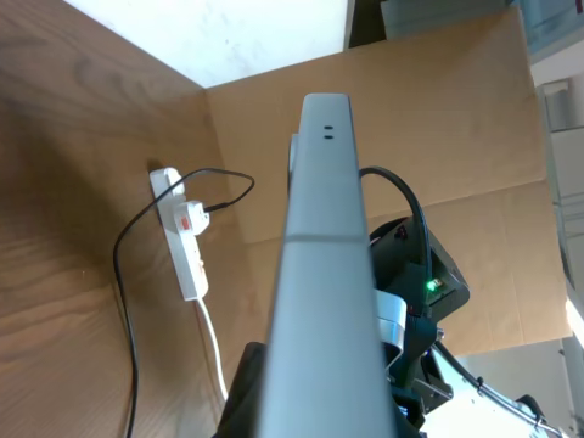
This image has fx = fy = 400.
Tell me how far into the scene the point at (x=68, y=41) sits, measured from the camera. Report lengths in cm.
47.3

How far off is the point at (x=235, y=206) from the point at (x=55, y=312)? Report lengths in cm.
69.6

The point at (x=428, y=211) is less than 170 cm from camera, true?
yes

